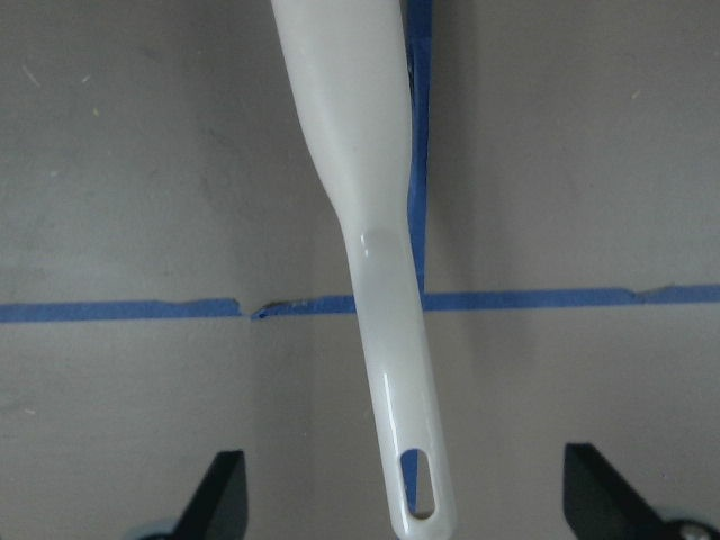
Q1. How far is the spot at pixel column 331, row 314 from me, looking through this camera (m)?
A1. Its depth is about 0.253 m.

Q2. Tell me the depth offset from the spot at pixel column 308, row 73 to the spot at pixel column 60, row 120. Measure in m.
A2. The spot at pixel column 60, row 120 is 0.054 m farther back.

Q3. Estimate the distance that separates the spot at pixel column 699, row 397 and the spot at pixel column 478, row 431. Measure in m.
A3. Somewhere around 0.119 m.

